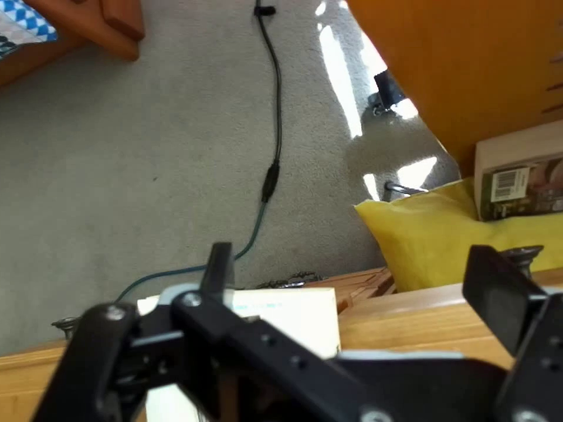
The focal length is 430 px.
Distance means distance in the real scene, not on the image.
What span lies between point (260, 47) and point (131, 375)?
3.503 feet

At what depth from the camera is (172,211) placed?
1153mm

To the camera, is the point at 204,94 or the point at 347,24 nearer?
the point at 347,24

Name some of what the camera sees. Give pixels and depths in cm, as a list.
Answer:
- yellow cushion (428,240): 44.5 cm
- book (293,316): 20.7 cm

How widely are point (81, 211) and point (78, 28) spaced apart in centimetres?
52.6

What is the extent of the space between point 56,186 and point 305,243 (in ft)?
2.768

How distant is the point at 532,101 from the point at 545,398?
1.079 feet

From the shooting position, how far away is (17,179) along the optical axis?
1.397 metres

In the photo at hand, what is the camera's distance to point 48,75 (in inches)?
53.41

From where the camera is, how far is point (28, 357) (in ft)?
1.189

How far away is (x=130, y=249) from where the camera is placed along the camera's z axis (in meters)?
1.206

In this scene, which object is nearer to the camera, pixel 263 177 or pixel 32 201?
pixel 263 177

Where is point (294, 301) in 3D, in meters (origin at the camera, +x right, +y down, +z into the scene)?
(0.006, 0.044, 0.207)

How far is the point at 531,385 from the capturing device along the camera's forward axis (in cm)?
7.8

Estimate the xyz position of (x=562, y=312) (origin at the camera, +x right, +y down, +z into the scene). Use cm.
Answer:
(7.2, 2.6, 11.3)

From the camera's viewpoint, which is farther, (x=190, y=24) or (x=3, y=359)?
(x=190, y=24)

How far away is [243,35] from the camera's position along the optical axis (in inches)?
42.92

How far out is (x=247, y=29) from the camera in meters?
1.086
